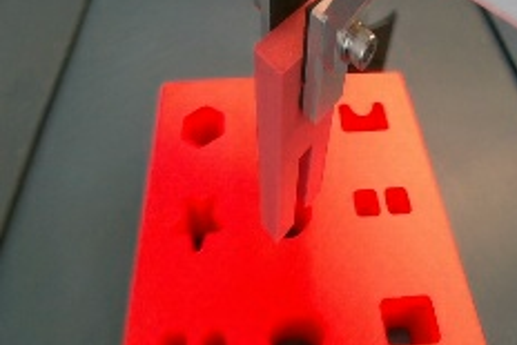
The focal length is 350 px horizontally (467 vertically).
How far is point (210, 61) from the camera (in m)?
0.417
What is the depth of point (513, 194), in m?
0.332
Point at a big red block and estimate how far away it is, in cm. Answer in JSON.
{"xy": [364, 319], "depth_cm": 22.6}
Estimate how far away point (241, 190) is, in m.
0.271
